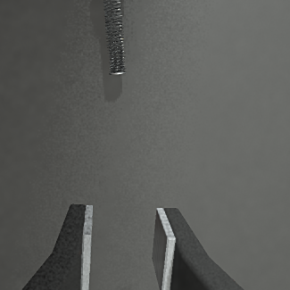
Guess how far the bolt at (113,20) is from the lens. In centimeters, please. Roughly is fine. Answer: 14
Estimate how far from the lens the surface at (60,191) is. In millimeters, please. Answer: 160
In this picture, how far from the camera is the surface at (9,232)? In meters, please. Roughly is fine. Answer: 0.16
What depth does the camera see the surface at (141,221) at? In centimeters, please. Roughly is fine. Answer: 17
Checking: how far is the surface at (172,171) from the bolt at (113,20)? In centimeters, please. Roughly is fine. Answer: 7
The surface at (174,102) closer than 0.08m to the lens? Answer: No.
